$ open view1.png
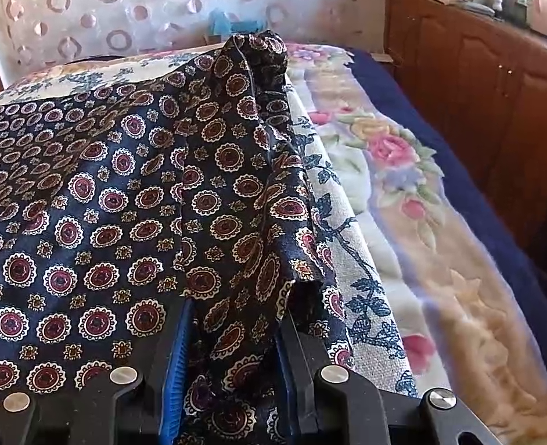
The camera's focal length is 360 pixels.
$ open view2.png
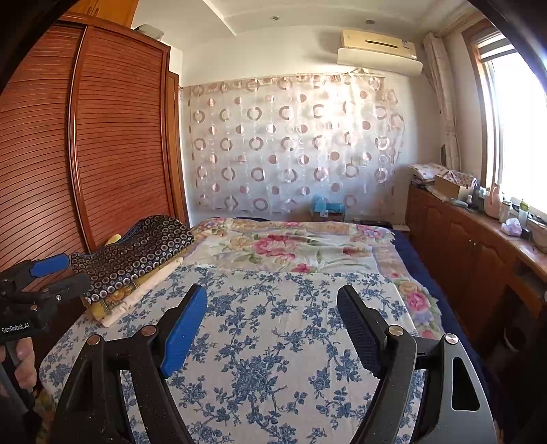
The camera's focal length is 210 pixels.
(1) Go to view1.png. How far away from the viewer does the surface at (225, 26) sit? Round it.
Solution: Close to 1.7 m.
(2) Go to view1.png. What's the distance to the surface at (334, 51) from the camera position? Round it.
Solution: The camera is 1.3 m from the surface at (334, 51).
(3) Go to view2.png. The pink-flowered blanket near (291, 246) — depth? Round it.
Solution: About 1.2 m from the camera.
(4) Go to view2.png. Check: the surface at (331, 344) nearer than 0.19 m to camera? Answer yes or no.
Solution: no
